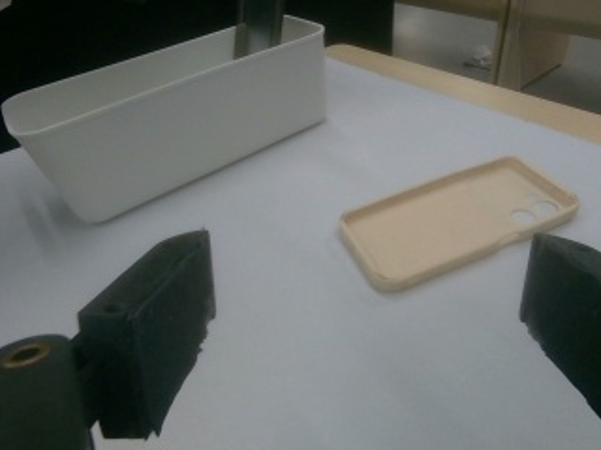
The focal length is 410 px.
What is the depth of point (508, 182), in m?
0.34
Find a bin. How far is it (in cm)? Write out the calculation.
Location: (175, 113)
Edge pixels: (38, 167), (323, 43)
Apparent span = sqrt((323 - 38)**2 + (167 - 43)**2) = 311 px
True span ~ 26.5 cm
Depth = focal length * true span / apparent span = 410 * 26.5 / 311 = 34.9 cm
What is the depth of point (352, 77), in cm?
53.1
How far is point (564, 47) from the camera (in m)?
2.00
